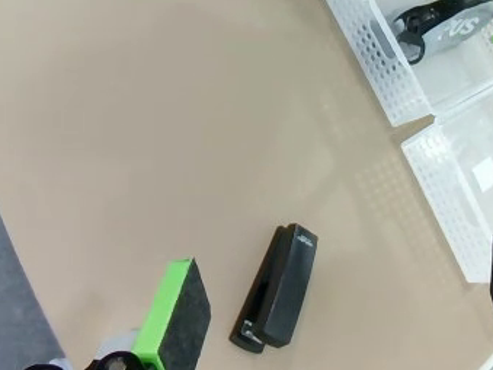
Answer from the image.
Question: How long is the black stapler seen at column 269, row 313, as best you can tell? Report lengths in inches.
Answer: Roughly 5 inches.

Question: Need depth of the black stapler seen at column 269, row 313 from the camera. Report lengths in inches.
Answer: Looks like 16 inches.

